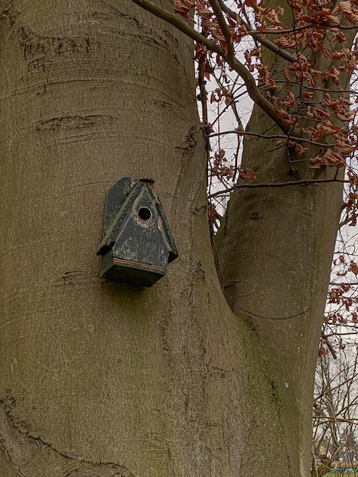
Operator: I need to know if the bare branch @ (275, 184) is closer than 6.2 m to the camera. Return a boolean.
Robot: true
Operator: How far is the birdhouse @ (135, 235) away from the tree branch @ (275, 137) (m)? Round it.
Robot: 0.7
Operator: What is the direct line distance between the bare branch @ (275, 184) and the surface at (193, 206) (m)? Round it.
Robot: 0.4
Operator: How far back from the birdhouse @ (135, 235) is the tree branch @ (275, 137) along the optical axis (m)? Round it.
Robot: 0.5
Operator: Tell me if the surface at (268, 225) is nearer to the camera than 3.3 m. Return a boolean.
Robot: true
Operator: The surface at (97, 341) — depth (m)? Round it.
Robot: 2.0
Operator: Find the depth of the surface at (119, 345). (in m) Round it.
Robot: 2.0
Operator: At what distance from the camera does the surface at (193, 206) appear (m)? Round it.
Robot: 2.2
